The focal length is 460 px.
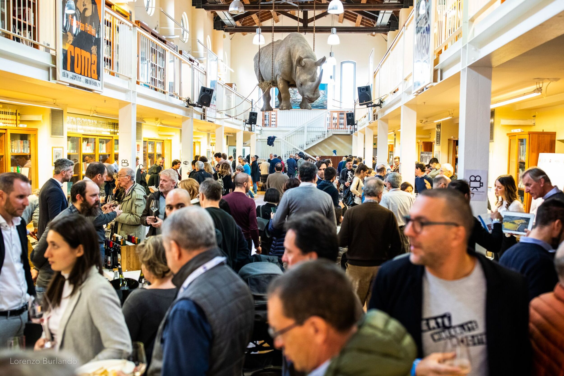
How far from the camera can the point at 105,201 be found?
7.05m

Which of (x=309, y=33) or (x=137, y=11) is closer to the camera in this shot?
(x=137, y=11)

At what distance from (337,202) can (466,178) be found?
186cm

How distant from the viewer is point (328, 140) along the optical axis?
27.7m

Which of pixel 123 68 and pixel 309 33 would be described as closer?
pixel 123 68

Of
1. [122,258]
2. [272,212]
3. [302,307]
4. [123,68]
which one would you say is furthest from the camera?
[123,68]

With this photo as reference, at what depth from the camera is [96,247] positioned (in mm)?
2213

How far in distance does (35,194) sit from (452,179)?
647 cm

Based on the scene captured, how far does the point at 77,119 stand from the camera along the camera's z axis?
11.1 meters

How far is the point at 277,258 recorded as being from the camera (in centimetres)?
397

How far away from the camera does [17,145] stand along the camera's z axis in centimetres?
898

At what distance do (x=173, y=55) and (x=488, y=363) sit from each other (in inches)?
424

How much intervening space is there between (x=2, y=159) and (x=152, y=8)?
28.0 feet

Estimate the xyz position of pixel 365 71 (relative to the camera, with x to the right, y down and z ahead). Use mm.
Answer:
(5171, -7223, 28484)

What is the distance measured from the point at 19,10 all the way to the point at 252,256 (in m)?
5.87

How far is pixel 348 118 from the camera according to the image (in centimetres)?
2073

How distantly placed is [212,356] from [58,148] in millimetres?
9471

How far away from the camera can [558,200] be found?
256cm

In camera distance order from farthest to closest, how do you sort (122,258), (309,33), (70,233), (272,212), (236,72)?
1. (236,72)
2. (309,33)
3. (272,212)
4. (122,258)
5. (70,233)

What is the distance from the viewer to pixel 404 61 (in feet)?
27.8

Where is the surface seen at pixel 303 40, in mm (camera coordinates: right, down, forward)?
(368, -2524, 7859)

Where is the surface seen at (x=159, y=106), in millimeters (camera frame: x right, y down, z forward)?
(-2778, -1837, 10430)
